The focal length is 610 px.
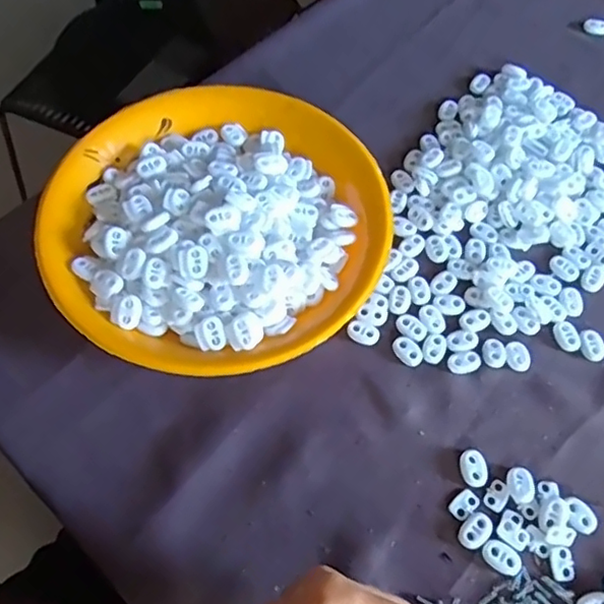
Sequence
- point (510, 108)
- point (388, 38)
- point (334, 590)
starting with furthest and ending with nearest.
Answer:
point (388, 38), point (510, 108), point (334, 590)

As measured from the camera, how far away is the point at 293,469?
15.09 inches

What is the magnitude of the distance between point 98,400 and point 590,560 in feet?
1.053

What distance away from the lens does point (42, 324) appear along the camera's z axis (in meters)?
0.420

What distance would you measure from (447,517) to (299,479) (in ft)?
0.307

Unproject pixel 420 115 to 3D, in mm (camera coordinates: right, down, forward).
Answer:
(104, -164, 535)

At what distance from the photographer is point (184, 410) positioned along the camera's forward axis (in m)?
0.399

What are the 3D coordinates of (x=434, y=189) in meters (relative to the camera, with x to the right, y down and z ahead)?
(0.106, -0.089, 0.483)

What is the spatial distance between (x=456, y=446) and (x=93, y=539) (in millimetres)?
232

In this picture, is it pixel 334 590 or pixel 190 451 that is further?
pixel 190 451

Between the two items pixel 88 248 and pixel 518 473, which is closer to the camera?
pixel 518 473

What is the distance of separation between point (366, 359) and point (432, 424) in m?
0.061

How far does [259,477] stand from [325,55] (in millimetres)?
389

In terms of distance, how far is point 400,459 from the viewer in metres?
0.389

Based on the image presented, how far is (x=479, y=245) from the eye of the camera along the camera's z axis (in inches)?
18.24

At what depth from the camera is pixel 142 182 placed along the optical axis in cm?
45.1

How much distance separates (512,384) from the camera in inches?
16.23

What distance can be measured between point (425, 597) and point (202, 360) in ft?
0.630

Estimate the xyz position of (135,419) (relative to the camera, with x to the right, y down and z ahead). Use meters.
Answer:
(-0.109, 0.077, 0.397)

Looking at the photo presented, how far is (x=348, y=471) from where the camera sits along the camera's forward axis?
38.4 cm

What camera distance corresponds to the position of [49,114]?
2.631 ft

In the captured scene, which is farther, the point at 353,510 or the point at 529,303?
the point at 529,303

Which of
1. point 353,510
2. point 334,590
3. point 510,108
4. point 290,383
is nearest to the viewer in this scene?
point 334,590
